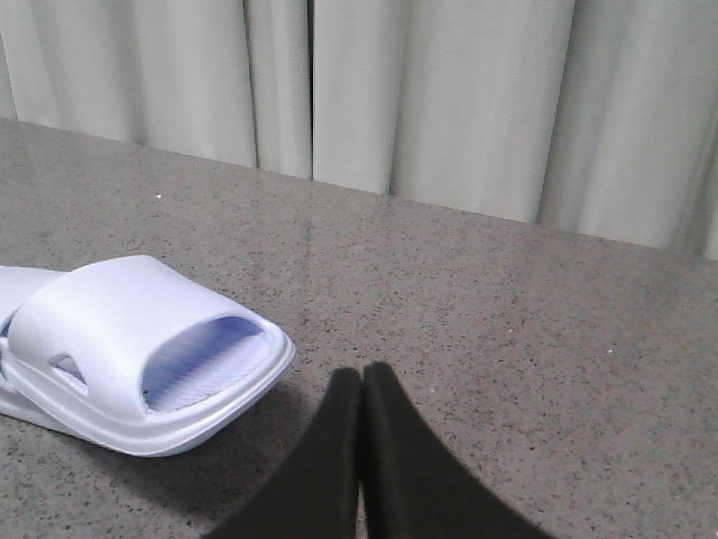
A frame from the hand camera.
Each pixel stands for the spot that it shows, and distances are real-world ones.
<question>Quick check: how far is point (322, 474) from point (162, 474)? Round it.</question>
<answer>The distance is about 26 cm.</answer>
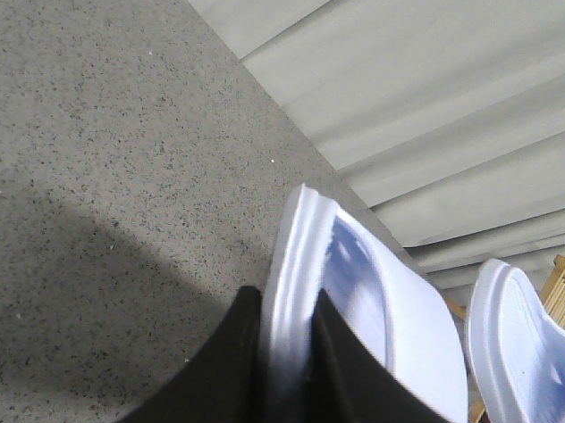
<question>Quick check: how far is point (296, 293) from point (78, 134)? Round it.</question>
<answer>The distance is about 27 cm.</answer>
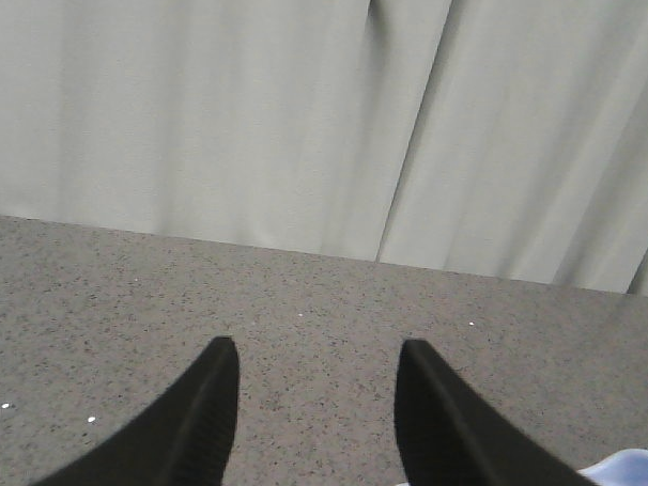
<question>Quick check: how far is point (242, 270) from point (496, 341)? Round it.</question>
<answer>The distance is about 28 cm.</answer>
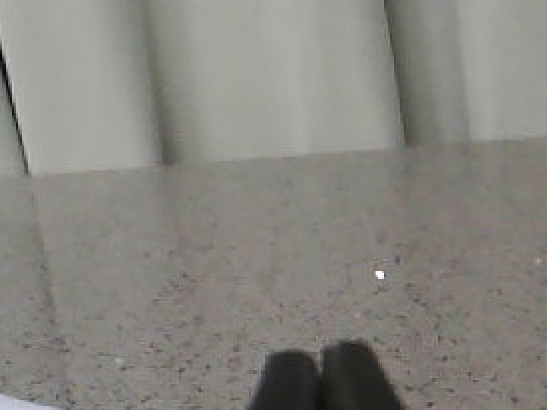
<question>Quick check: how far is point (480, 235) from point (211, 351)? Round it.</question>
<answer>The distance is about 16 cm.</answer>
